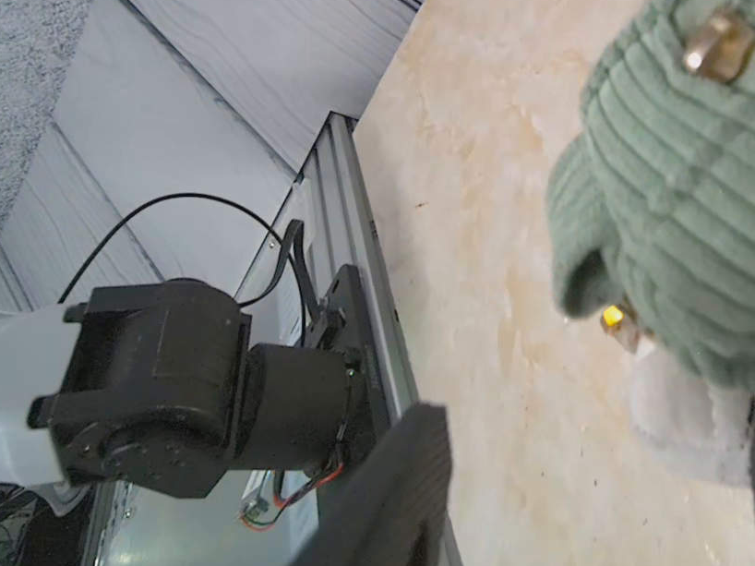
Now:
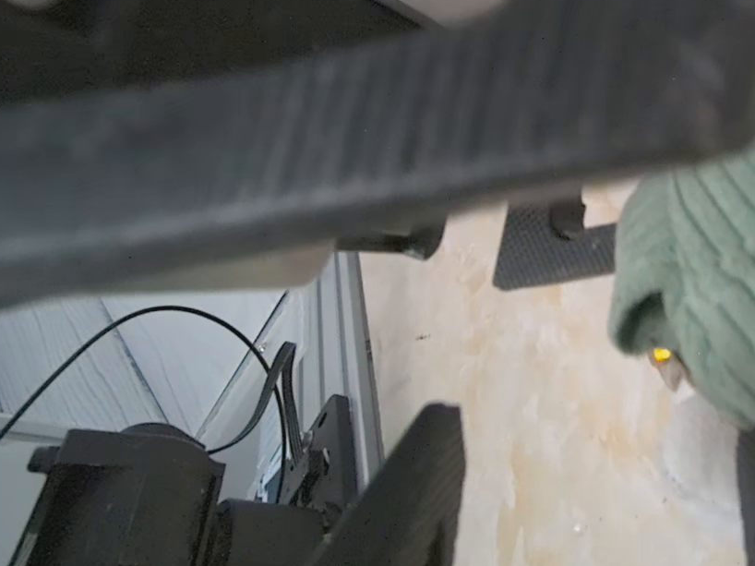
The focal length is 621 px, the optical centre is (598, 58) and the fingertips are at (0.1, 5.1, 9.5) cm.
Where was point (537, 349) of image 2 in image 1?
[525, 192]
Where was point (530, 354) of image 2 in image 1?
[518, 197]
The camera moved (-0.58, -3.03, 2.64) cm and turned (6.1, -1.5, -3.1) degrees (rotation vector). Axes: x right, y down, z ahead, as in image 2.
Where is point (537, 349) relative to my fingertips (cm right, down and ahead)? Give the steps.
Match in image 1: (525, 192)
Lens distortion: small, but non-square pixels can throw off triangulation
Depth ≈ 29.7 cm
Right of the camera ≈ -2.9 cm
Down from the camera ≈ 12.9 cm
From the fingertips = (right, down, depth) - fingertips = (-2.9, 12.9, 29.7) - (0.1, 5.1, 9.5) = (-3.0, 7.8, 20.2) cm
Would closing now pinch that exact spot? no
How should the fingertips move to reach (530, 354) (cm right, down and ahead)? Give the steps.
Match in image 1: (518, 197)
Lens distortion: small, but non-square pixels can throw off triangulation
Depth ≈ 30.1 cm
Right of the camera ≈ -3.3 cm
Down from the camera ≈ 13.3 cm
From the fingertips = (right, down, depth) - fingertips = (-3.3, 13.3, 30.1) - (0.1, 5.1, 9.5) = (-3.4, 8.2, 20.6) cm
Would closing now pinch that exact spot? no
